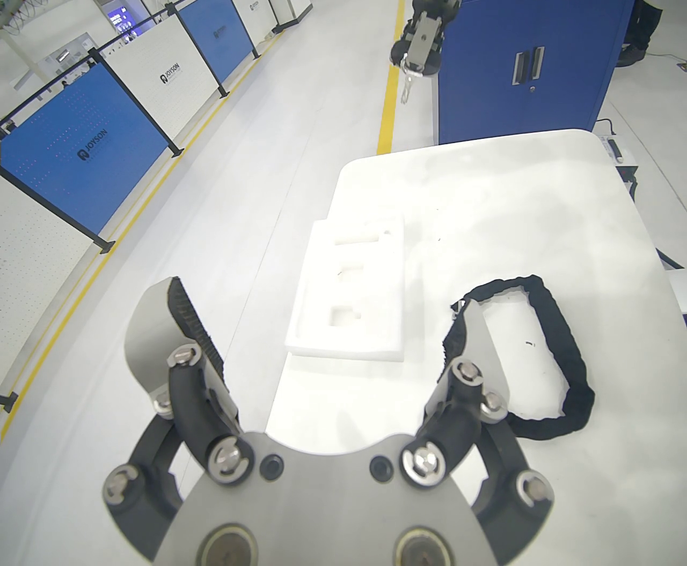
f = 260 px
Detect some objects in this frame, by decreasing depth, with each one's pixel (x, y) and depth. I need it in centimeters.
1. white barrier panel: [257, 16]; 412.7 cm
2. blue barrier panel: [216, 27]; 341.4 cm
3. white barrier panel: [162, 68]; 279.8 cm
4. blue barrier panel: [85, 150]; 222.0 cm
5. blue metal cabinet: [509, 67]; 87.1 cm
6. white foam block: [348, 304]; 45.9 cm
7. black fabric loop: [577, 405]; 29.1 cm

